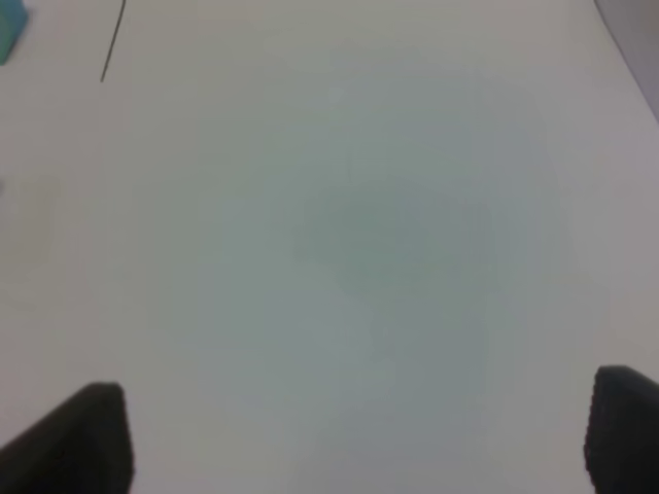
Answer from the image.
Prompt: camera to the surface at x=132, y=433 distance pls
Response: Close to 37.2 cm.

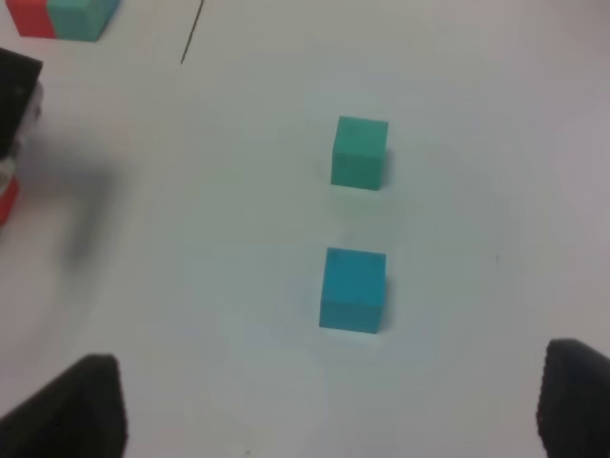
Prompt: camera to the surface at x=377, y=314 distance pls
Response: Close to 38.6 cm.

